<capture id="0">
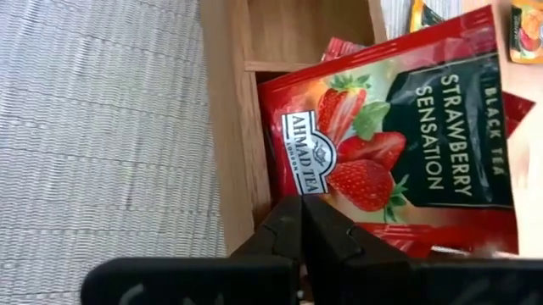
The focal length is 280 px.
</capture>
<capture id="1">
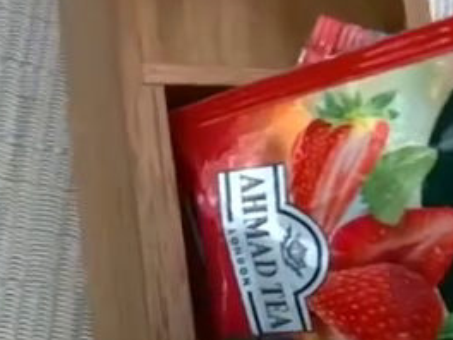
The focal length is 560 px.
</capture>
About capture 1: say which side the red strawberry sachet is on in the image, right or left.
right
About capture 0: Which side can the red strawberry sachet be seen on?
right
